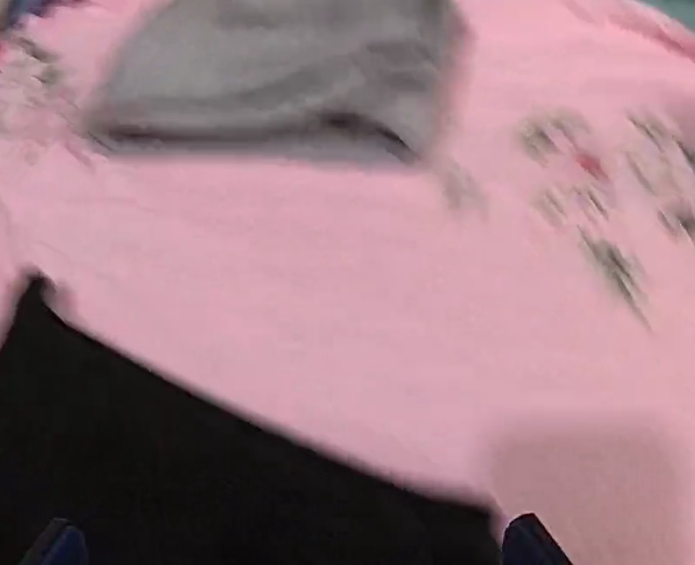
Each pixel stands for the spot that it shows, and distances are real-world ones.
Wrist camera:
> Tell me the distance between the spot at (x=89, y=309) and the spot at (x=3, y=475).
My estimate is 11.3 centimetres.
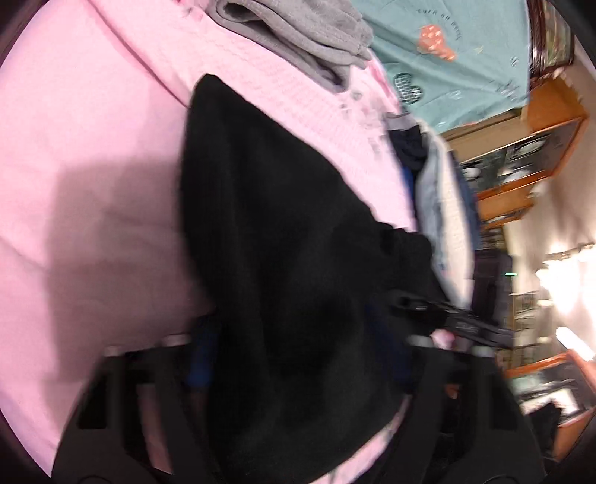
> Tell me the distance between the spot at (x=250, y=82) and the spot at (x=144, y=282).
My estimate is 18.6 centimetres.
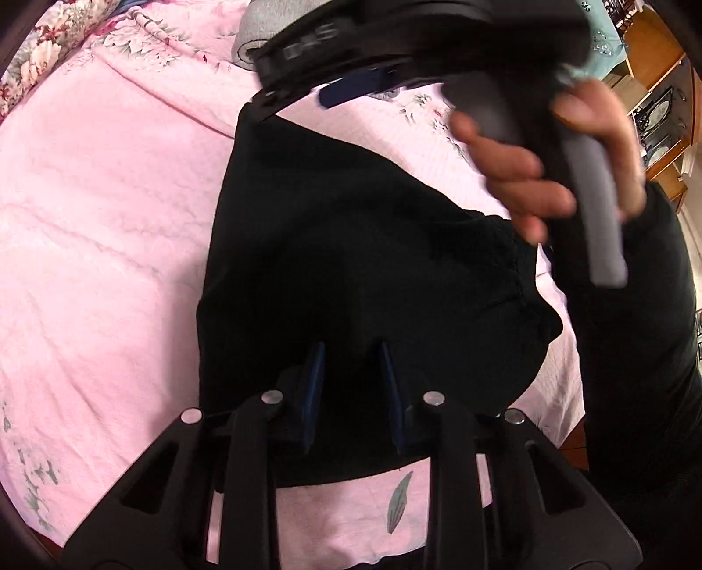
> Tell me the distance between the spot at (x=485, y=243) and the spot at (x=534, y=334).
My estimate is 9.4 centimetres.
